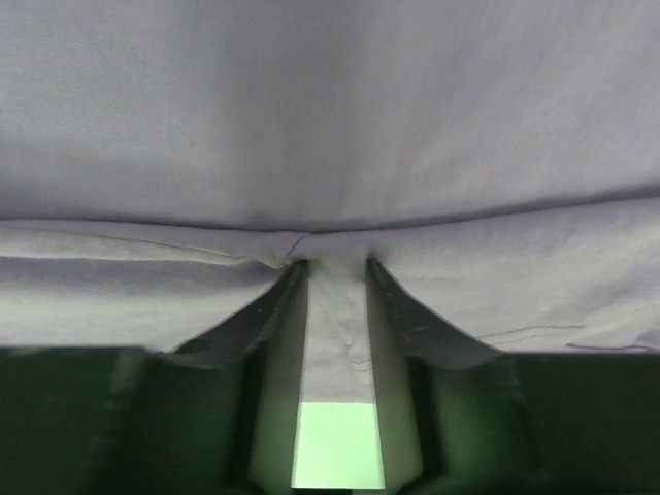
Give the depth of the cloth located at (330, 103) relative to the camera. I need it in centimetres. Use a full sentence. The cloth located at (330, 103) is at a depth of 12.8 cm.
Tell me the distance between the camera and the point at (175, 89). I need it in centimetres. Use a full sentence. The camera sees the point at (175, 89) at a depth of 11.9 cm.
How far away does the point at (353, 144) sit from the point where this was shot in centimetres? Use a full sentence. The depth of the point at (353, 144) is 13.8 cm.
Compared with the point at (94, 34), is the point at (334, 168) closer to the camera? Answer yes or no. no
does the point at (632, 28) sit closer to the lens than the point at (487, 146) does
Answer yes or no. yes
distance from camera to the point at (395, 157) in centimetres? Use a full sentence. The estimated depth of the point at (395, 157) from the camera is 14.3 cm.
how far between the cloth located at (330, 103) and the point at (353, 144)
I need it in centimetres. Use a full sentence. The distance from the cloth located at (330, 103) to the point at (353, 144) is 1.7 cm.
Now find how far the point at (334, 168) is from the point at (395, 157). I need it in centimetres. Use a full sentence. The Euclidean distance from the point at (395, 157) to the point at (334, 168) measures 2.2 cm.
